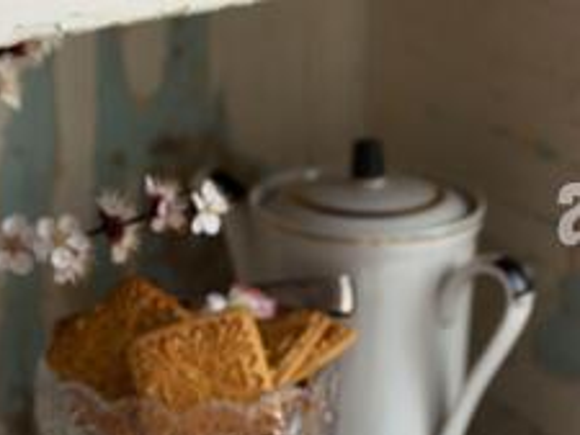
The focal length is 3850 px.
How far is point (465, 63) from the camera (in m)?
1.949
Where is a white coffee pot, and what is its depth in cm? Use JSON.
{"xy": [393, 325], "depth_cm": 184.2}
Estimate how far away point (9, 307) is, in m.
1.938
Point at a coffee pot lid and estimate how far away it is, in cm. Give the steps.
Pixel: (362, 199)
Edges: (259, 196), (473, 204)
Size in pixels = √((473 − 259)² + (204 − 196)²) = 214 px
Real size ≈ 10.2 cm
Depth = focal length × real size / size in pixels = 3850 × 10.2 / 214 = 183.5 cm
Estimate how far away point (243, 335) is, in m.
1.743
